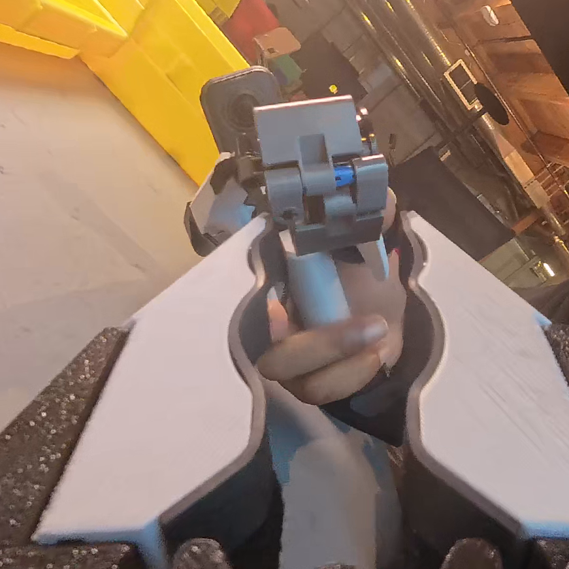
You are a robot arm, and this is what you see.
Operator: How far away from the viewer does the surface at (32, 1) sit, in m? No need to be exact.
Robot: 0.33m
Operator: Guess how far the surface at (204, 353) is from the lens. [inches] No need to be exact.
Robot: 4in
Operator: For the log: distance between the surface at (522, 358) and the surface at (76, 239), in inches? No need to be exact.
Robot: 10in
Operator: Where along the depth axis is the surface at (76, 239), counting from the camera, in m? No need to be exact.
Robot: 0.29m
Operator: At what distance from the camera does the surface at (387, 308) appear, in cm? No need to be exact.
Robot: 28cm
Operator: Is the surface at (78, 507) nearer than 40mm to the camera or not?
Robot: no
